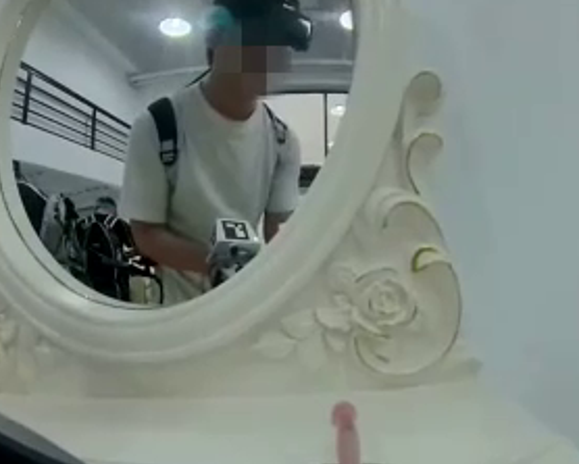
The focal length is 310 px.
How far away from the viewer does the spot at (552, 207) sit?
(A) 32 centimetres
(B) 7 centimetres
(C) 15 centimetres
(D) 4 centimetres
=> (A) 32 centimetres
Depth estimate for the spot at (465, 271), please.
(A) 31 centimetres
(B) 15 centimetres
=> (A) 31 centimetres
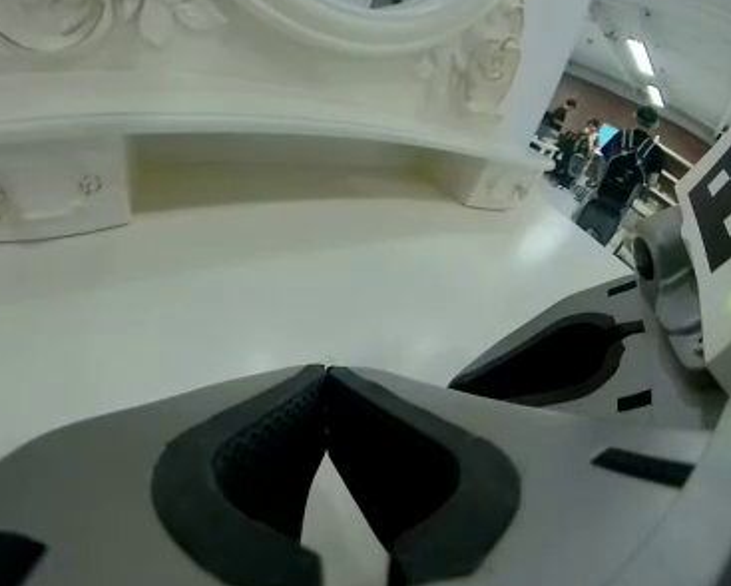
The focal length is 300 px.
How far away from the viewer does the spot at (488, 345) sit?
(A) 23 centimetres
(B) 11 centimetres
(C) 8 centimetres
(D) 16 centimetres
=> (A) 23 centimetres
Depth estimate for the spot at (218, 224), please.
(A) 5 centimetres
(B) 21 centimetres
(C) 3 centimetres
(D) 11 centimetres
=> (B) 21 centimetres
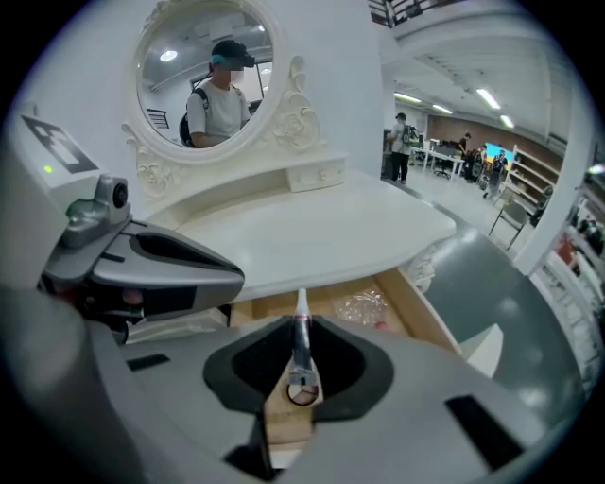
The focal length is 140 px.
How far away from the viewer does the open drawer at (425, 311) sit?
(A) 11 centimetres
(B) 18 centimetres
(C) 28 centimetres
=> (B) 18 centimetres
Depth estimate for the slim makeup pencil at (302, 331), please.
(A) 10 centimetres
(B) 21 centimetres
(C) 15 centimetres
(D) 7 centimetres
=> (A) 10 centimetres
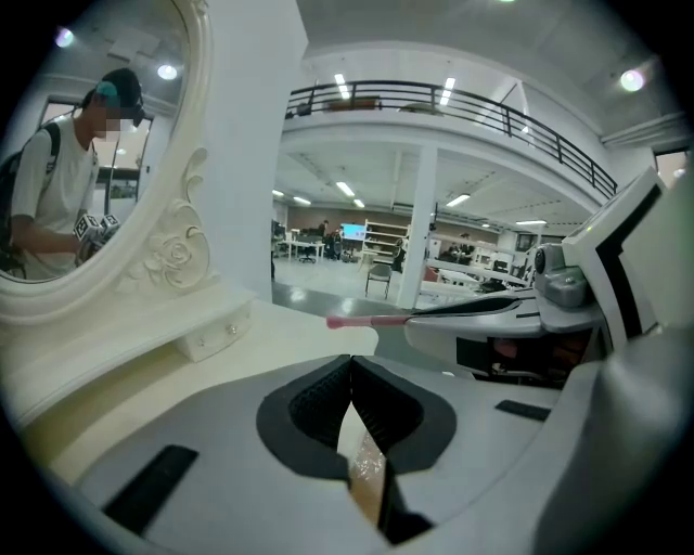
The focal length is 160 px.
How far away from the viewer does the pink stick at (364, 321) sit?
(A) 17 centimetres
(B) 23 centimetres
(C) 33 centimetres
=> (A) 17 centimetres
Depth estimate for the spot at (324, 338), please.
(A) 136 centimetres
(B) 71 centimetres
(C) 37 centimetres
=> (C) 37 centimetres
